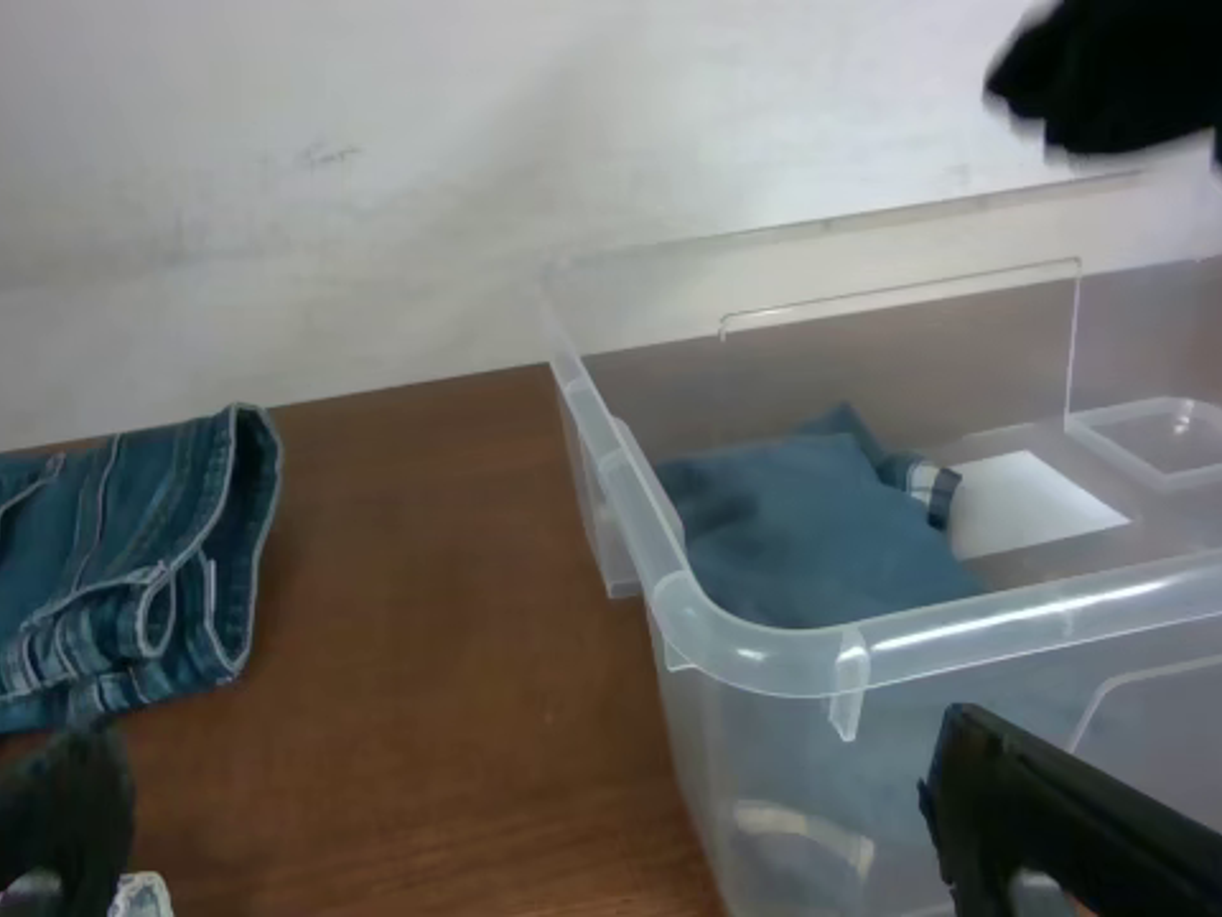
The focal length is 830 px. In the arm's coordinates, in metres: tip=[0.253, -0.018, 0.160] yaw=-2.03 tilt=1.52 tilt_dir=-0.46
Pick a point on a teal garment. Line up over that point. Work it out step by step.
Teal garment: at (815, 510)
Where the gripper would land: below the image
Error right in the image ≈ 0.100 m
Error up in the image ≈ 0.210 m
Image right, in the arm's axes = (cos(yaw), sin(yaw)) = (cos(-2.03), sin(-2.03)) = (-0.443, -0.896)
Image up, in the arm's axes = (-sin(yaw), cos(yaw)) = (0.896, -0.443)
Move = error right × image right + error up × image up = 0.100 × (-0.443, -0.896) + 0.210 × (0.896, -0.443) = (0.144, -0.183) m
New position = tip + move = (0.253, -0.018) + (0.144, -0.183) = (0.397, -0.201) m
Length of the move = √(0.144² + (-0.183)²) = 0.233 m
Lined up before the move (within 0.02 m)? 0.233 ≥ 0.02, so no
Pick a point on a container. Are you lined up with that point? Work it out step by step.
Container: at (838, 648)
Where the gripper would land: below the image
Error right in the image ≈ 0.048 m
Error up in the image ≈ 0.036 m
Image right, in the arm's axes = (cos(yaw), sin(yaw)) = (cos(-2.03), sin(-2.03)) = (-0.443, -0.896)
Image up, in the arm's axes = (-sin(yaw), cos(yaw)) = (0.896, -0.443)
Move = error right × image right + error up × image up = 0.048 × (-0.443, -0.896) + 0.036 × (0.896, -0.443) = (0.011, -0.059) m
New position = tip + move = (0.253, -0.018) + (0.011, -0.059) = (0.264, -0.077) m
Length of the move = √(0.011² + (-0.059)²) = 0.060 m
Lined up (within 0.02 m)? 0.060 ≥ 0.02, so no
